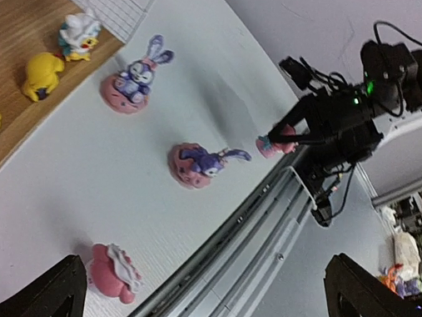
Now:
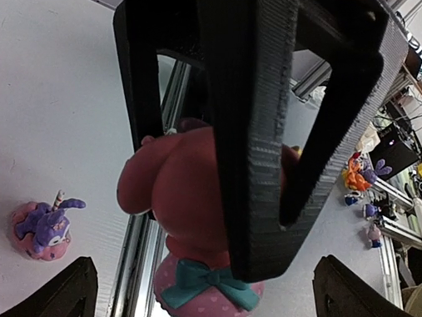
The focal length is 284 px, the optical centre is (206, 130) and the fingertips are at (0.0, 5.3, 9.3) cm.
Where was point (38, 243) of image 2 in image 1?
[199, 165]
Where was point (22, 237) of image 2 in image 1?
[184, 158]
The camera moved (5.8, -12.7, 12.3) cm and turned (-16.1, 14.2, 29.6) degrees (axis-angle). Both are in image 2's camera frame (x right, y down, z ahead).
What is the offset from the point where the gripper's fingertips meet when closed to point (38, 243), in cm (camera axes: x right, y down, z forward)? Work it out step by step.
In image 1: (199, 165)
Lens distortion: too large to triangulate
Estimated depth ≈ 20.8 cm
Right of the camera ≈ -14.9 cm
Down from the camera ≈ 10.0 cm
From the fingertips = (right, down, depth) - fingertips = (-14.9, 10.0, 20.8) - (0.0, 5.3, 9.3) = (-14.9, 4.7, 11.5) cm
If I closed now, would that point be between the fingertips? no
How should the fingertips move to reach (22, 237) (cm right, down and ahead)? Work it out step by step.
In image 1: (184, 158)
Lens distortion: too large to triangulate
Estimated depth ≈ 21.5 cm
Right of the camera ≈ -17.3 cm
Down from the camera ≈ 10.1 cm
From the fingertips = (right, down, depth) - fingertips = (-17.3, 10.1, 21.5) - (0.0, 5.3, 9.3) = (-17.3, 4.8, 12.2) cm
If I closed now, would that point be between the fingertips? no
